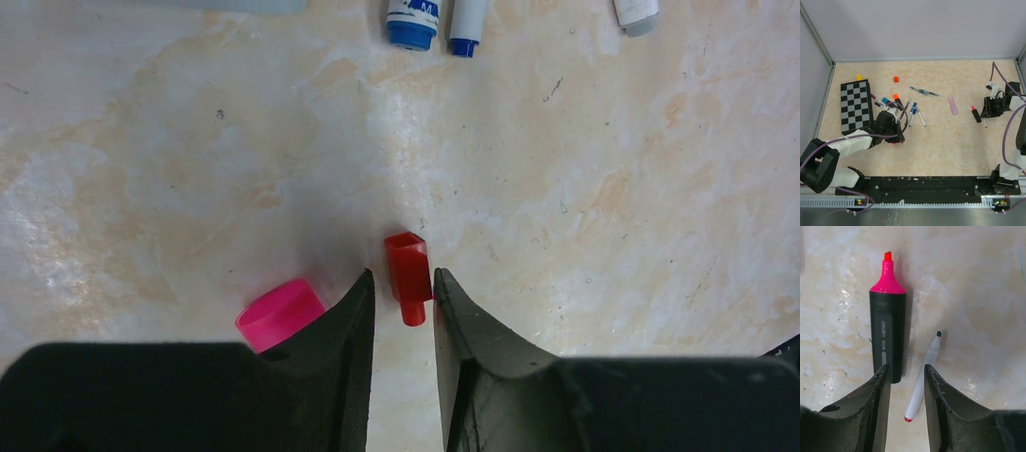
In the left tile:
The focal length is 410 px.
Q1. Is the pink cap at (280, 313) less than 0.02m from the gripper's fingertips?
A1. no

